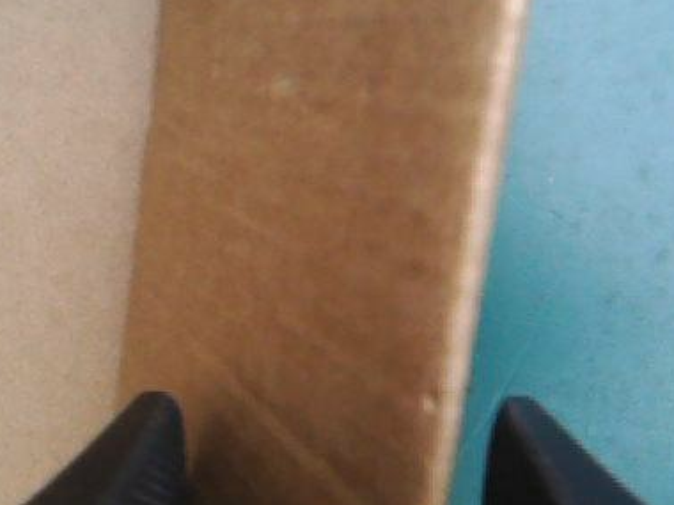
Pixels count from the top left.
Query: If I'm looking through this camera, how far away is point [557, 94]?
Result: It's 17.2 cm away.
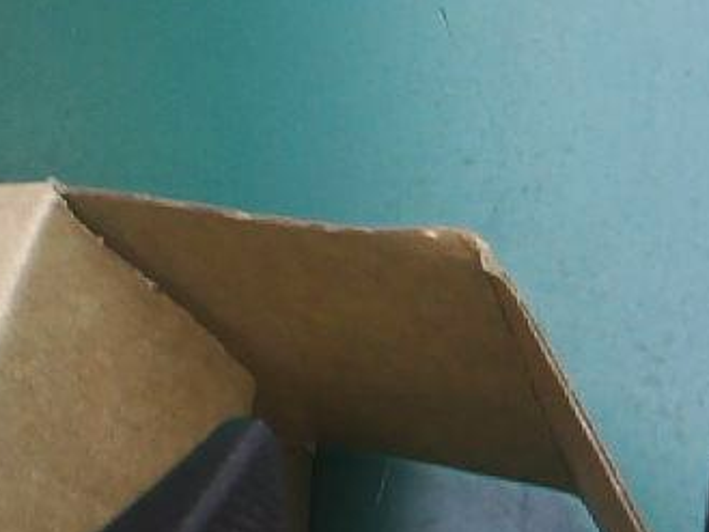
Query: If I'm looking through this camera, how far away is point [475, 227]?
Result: It's 41.5 cm away.
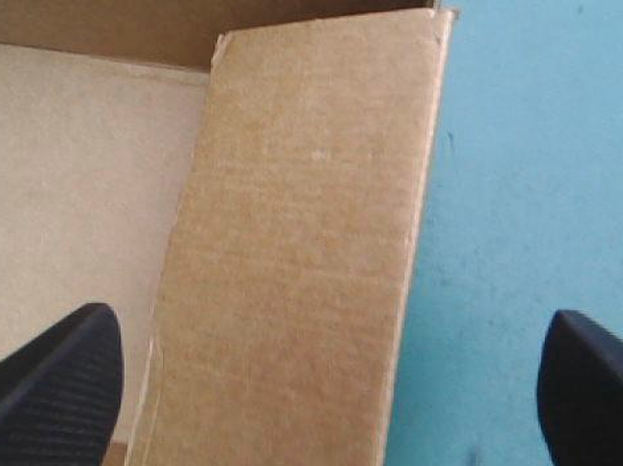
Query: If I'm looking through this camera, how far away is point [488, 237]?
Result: It's 29.7 cm away.
